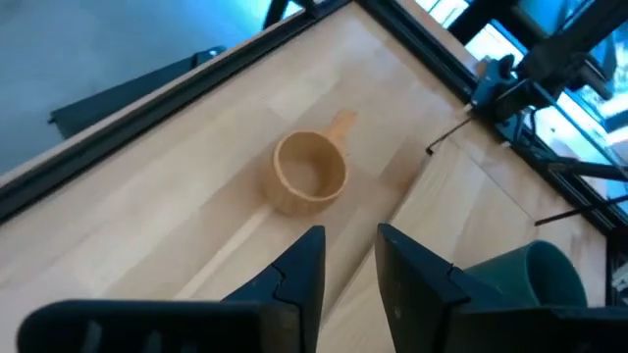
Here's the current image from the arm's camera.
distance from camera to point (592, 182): 69 centimeters
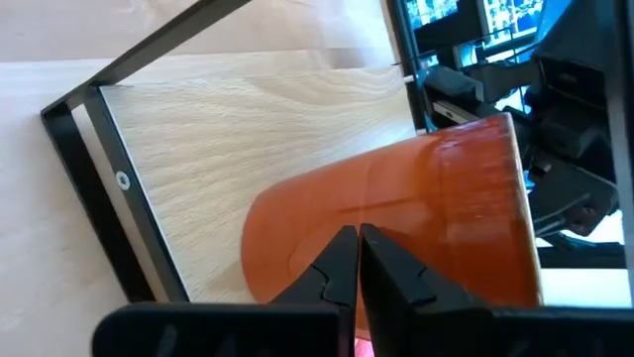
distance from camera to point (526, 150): 17 centimeters
